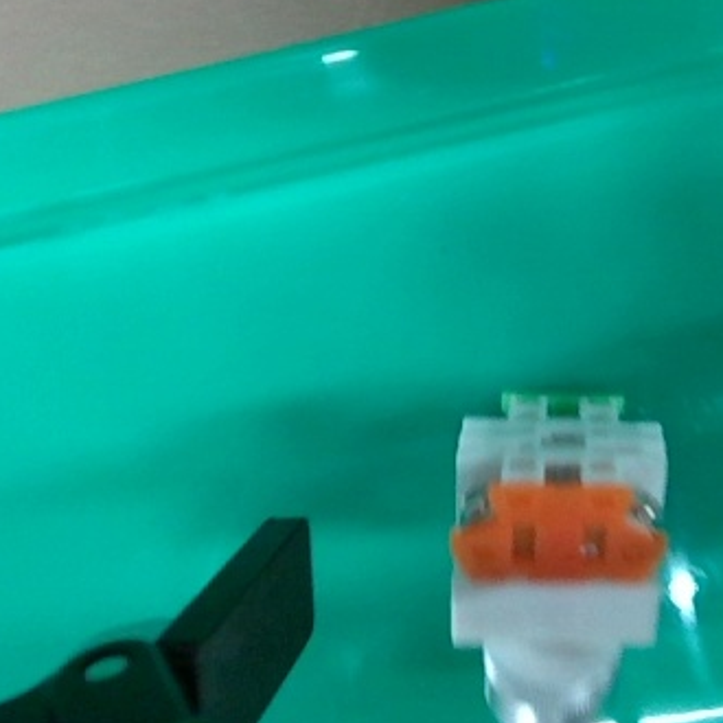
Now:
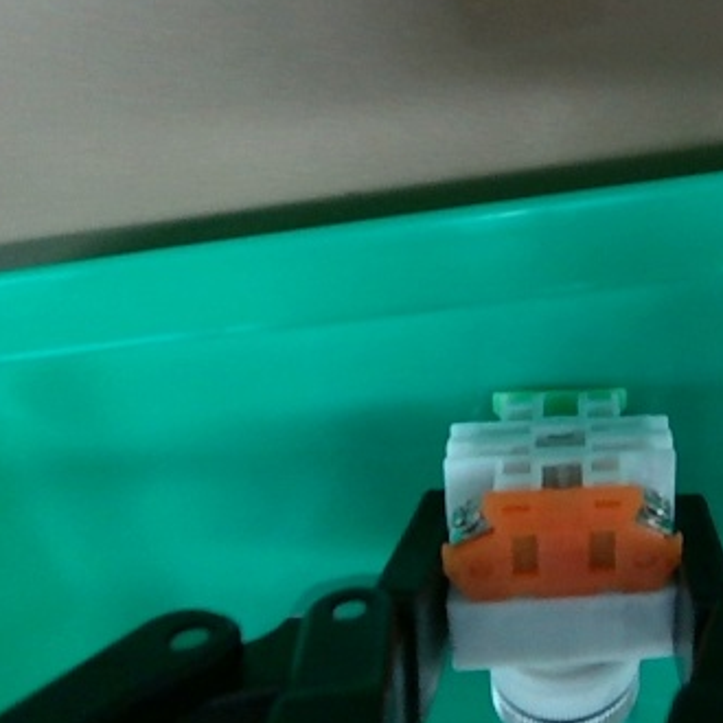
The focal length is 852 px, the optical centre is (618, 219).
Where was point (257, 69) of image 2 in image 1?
out of view
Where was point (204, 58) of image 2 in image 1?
out of view
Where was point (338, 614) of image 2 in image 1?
on the gripper
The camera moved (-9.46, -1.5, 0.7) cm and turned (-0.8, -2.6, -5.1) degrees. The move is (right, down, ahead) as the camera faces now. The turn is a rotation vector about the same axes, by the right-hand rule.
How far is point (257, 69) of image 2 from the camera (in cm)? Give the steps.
Match in image 1: out of view, so can't triangulate
Depth by eye ≈ 14.4 cm
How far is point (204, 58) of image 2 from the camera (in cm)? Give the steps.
Match in image 1: out of view, so can't triangulate
Depth by eye ≈ 14.4 cm
